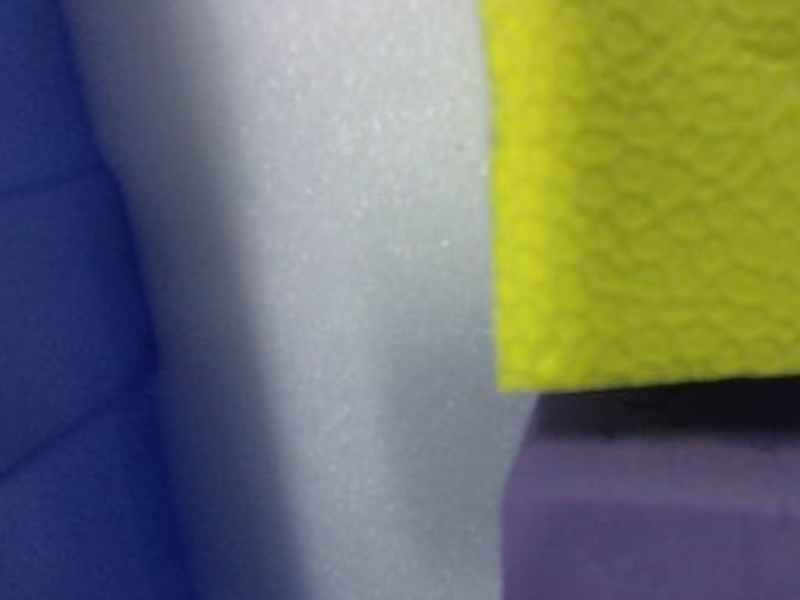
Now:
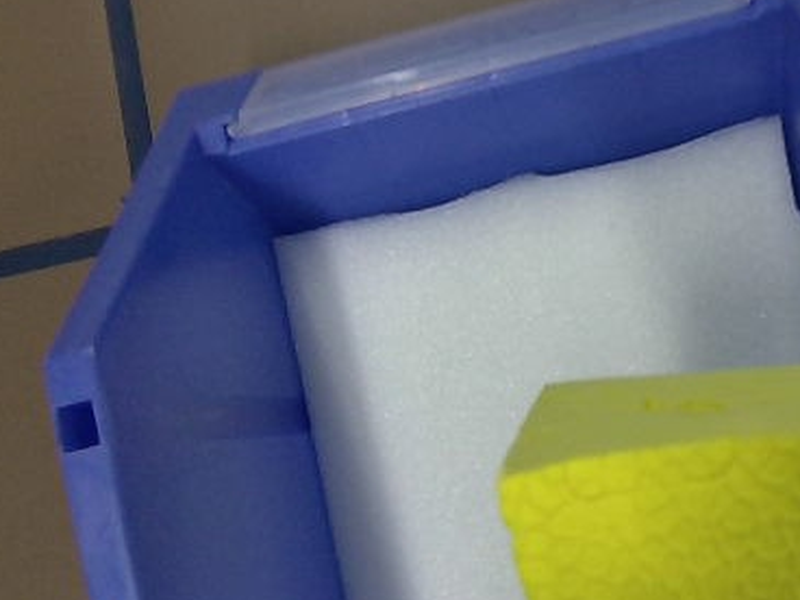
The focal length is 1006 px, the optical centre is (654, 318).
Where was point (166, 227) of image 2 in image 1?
out of view
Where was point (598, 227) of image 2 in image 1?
out of view
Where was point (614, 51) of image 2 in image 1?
out of view
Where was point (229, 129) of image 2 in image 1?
out of view
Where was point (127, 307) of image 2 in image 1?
out of view
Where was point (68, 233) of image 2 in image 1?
out of view
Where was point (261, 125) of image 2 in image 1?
out of view
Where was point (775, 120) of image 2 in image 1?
out of view
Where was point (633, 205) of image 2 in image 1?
out of view
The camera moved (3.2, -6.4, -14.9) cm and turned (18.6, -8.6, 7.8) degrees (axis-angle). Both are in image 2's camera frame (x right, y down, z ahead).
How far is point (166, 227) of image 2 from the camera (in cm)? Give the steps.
Same point in image 1: out of view, so can't triangulate
Depth by eye ≈ 26.5 cm
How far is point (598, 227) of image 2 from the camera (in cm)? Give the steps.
Same point in image 1: out of view, so can't triangulate
Depth by eye ≈ 32.1 cm
